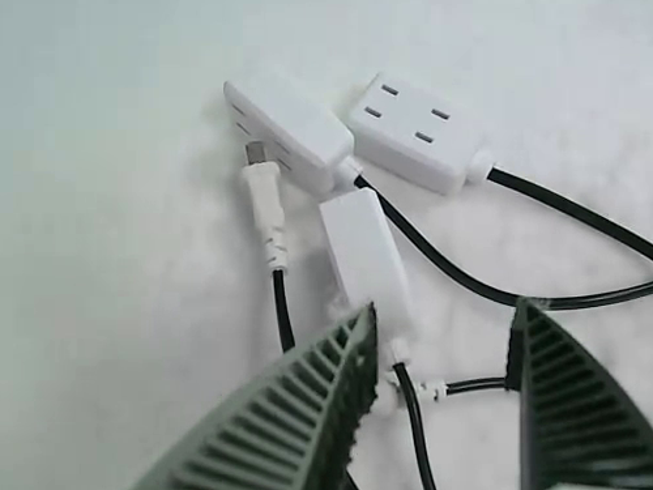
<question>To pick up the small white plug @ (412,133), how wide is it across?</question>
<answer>about 2.9cm</answer>
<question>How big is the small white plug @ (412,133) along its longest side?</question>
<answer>about 4.9cm</answer>
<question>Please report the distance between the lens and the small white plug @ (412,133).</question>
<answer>about 19.1cm</answer>
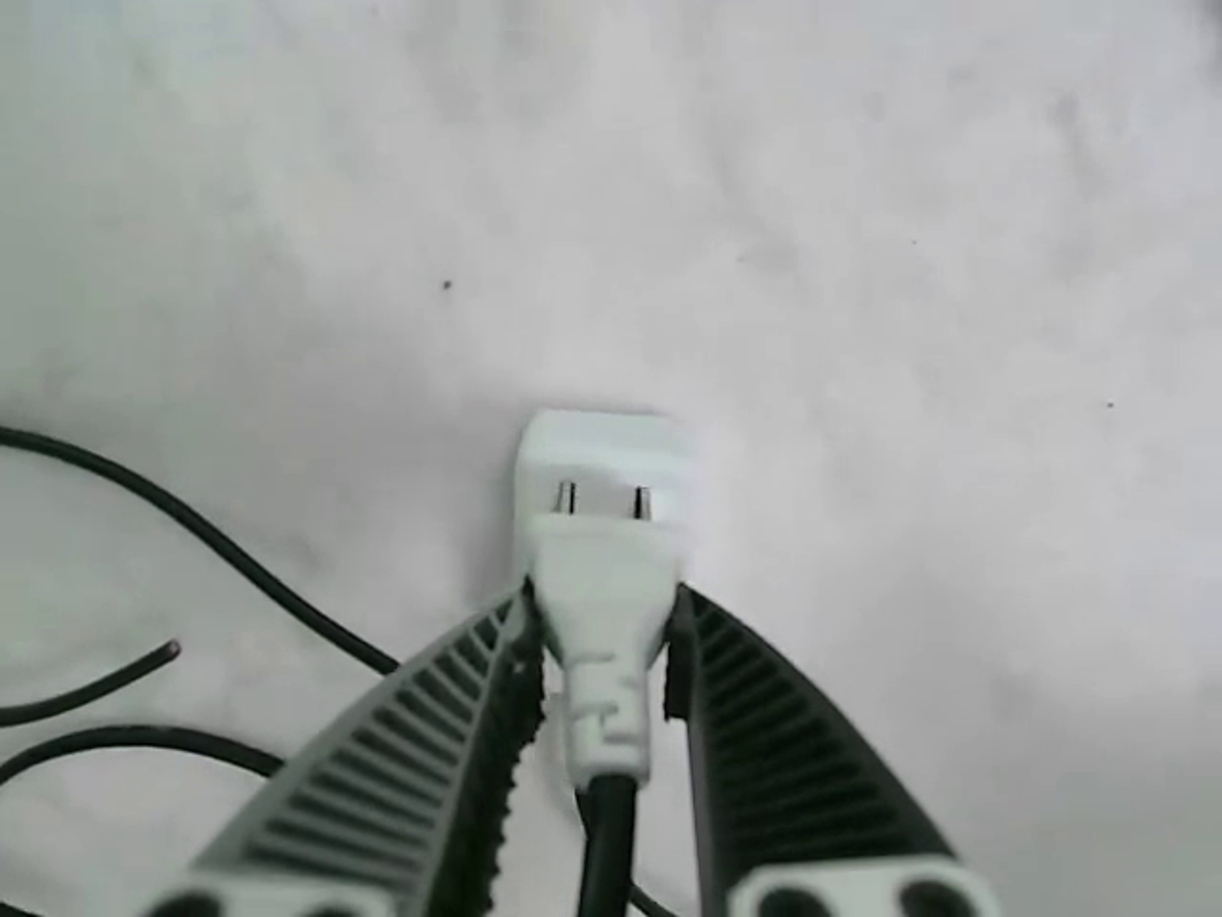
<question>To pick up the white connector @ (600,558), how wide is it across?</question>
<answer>about 1.9cm</answer>
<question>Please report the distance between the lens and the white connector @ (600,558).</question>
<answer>about 12.6cm</answer>
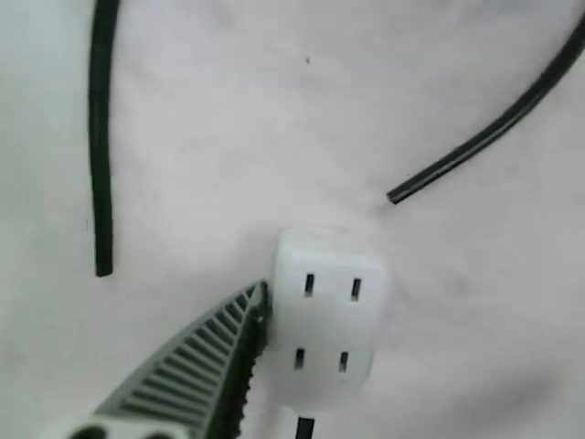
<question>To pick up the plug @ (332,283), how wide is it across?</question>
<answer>about 2.9cm</answer>
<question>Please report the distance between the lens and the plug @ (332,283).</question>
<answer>about 11.0cm</answer>
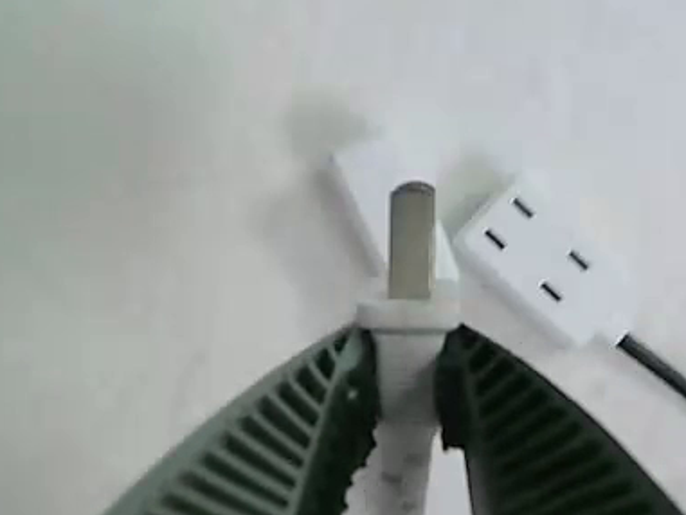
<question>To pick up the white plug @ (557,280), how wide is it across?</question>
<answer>about 2.7cm</answer>
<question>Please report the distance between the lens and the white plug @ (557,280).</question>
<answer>about 23.5cm</answer>
